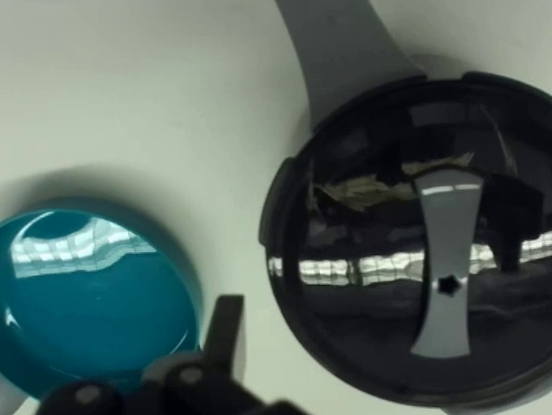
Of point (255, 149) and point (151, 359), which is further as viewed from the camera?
point (151, 359)

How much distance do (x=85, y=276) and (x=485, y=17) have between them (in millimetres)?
217

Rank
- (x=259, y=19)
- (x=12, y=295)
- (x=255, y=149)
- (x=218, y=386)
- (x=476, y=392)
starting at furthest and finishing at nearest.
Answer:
(x=12, y=295), (x=255, y=149), (x=259, y=19), (x=476, y=392), (x=218, y=386)

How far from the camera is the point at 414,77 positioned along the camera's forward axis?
0.590ft

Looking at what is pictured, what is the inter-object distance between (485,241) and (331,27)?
8.0cm

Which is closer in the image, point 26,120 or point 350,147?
point 350,147

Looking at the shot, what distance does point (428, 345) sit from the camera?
0.640 feet

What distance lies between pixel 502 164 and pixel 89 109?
0.178 meters

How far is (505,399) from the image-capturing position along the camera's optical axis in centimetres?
20.4

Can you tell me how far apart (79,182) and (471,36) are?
0.610 ft

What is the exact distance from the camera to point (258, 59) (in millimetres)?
256

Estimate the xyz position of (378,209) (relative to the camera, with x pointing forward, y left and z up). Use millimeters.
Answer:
(180, -31, -1)

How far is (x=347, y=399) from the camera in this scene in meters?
0.322

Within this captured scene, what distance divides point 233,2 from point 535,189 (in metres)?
0.141

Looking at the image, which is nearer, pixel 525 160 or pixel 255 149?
pixel 525 160

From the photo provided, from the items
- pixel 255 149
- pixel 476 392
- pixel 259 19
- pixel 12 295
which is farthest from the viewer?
pixel 12 295

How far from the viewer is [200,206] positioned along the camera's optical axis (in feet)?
0.928

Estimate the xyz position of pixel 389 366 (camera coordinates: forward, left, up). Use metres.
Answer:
(0.202, -0.039, -0.055)

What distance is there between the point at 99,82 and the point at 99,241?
75 millimetres

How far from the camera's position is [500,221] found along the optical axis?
0.183 meters

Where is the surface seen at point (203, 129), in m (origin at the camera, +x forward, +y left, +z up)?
(0.269, 0.033, 0.035)

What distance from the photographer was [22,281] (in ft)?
0.975

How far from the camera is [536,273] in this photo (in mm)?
189
